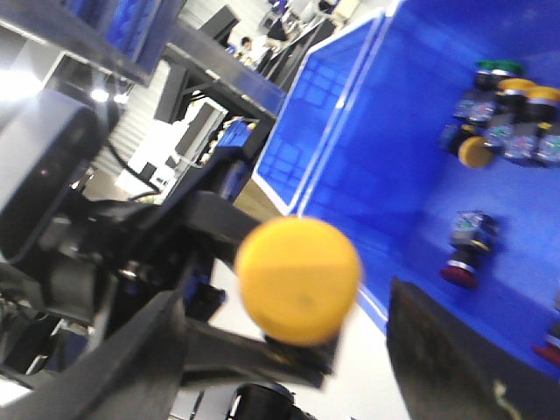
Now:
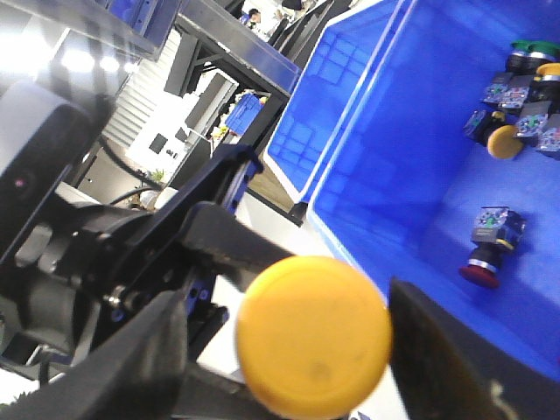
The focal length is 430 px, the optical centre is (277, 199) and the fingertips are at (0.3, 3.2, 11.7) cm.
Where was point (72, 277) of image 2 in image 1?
[93, 254]
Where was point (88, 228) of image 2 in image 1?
[105, 214]
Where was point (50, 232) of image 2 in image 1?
[68, 221]
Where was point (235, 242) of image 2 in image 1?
[232, 223]
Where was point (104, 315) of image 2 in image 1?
[120, 288]
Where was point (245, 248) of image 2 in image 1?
[241, 228]
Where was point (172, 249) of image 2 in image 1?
[177, 232]
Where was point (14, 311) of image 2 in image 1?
[37, 290]
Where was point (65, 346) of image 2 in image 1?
[85, 317]
